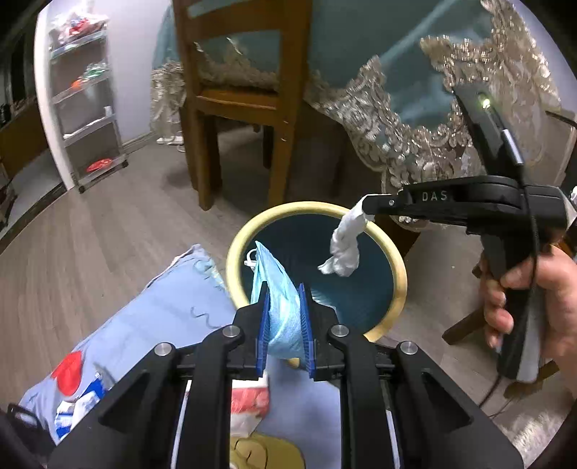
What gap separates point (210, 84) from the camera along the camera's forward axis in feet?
1.606

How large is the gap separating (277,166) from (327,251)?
8.32 inches

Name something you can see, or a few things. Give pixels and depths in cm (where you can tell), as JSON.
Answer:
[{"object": "crumpled white tissue", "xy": [344, 250], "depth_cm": 25.9}, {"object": "wooden chair", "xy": [237, 97], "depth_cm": 43.3}, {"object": "light blue printed fabric", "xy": [158, 324], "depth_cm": 24.4}, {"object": "round bin", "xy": [234, 252], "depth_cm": 30.7}, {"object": "metal shelf rack", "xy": [86, 108]}, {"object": "light blue face mask", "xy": [277, 288], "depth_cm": 13.0}]

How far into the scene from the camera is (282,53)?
0.286m

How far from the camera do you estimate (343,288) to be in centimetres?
47.2

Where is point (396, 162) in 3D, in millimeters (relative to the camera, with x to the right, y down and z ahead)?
(175, -117, 308)

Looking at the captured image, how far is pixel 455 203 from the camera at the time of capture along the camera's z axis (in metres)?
0.100

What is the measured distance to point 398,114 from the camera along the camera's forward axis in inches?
10.40

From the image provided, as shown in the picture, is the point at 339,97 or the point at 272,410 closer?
the point at 272,410

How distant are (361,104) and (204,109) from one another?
408 millimetres

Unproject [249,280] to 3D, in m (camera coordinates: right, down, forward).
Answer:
(-0.054, 0.066, 0.325)

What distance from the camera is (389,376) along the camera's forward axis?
6.3 centimetres

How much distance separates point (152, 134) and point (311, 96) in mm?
1305

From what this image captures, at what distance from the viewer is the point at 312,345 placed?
0.245 feet

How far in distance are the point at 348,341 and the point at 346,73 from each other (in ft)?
1.261

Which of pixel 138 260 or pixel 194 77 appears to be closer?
pixel 194 77

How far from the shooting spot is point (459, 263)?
0.667 metres

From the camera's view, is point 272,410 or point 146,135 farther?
point 146,135
